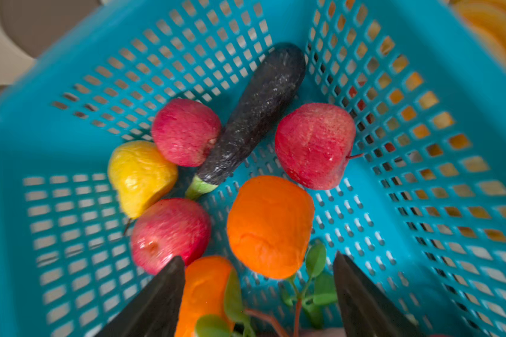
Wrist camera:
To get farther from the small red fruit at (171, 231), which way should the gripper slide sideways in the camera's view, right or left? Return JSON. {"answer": "right"}
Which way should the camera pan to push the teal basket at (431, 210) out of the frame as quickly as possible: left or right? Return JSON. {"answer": "left"}
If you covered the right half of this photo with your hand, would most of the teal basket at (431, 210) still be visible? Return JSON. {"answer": "no"}
